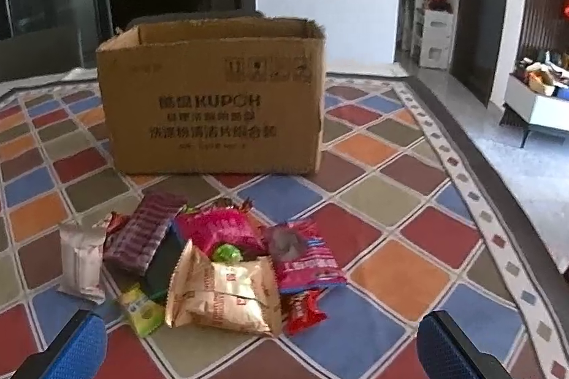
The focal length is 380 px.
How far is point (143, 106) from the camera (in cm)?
36.5
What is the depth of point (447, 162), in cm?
43.2
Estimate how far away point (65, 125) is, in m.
0.56
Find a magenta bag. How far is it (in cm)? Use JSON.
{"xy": [215, 228], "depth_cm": 29.5}
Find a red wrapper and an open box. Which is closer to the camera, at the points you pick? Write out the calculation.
Red wrapper: pixel (304, 309), depth: about 24.9 cm
Open box: pixel (213, 104), depth: about 36.1 cm
Comparison: 24.9 < 36.1
Closer: red wrapper
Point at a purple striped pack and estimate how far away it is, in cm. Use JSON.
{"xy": [141, 231], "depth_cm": 31.0}
